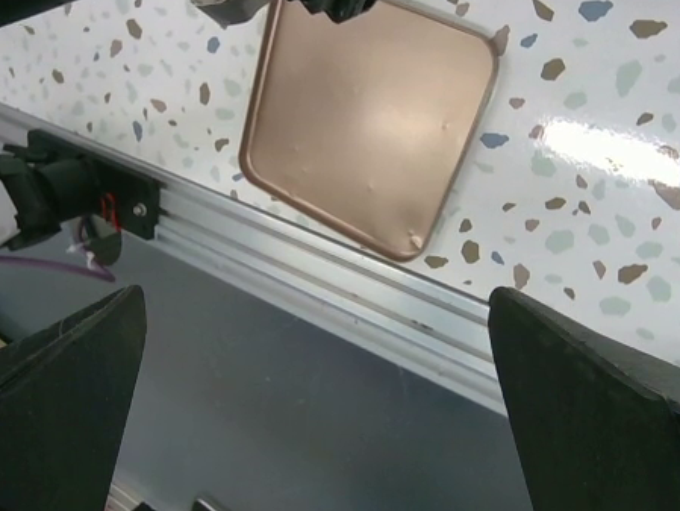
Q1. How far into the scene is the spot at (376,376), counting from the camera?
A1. 55.0 cm

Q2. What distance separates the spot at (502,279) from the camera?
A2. 45.6 cm

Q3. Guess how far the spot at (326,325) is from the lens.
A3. 55.6 cm

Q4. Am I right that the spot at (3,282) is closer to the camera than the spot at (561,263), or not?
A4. No

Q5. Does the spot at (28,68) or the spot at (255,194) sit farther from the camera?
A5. The spot at (28,68)

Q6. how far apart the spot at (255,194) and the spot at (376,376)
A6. 19.9 cm

